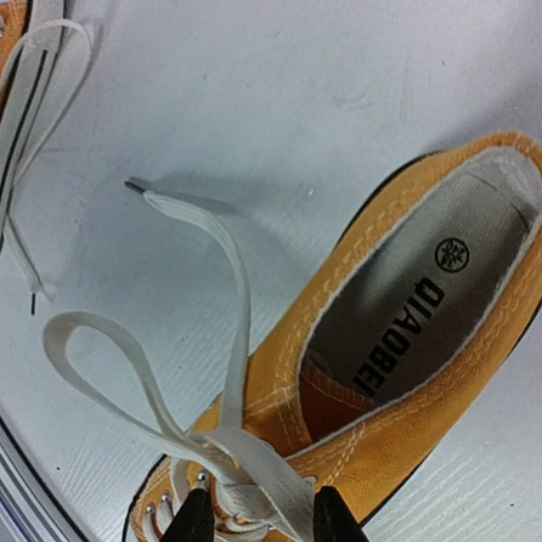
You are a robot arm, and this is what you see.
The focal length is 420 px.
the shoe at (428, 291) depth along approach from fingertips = 0.054 m
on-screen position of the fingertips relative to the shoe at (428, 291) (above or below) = below
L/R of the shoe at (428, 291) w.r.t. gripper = right
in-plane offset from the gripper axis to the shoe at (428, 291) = right: 0.051 m, then up: 0.031 m
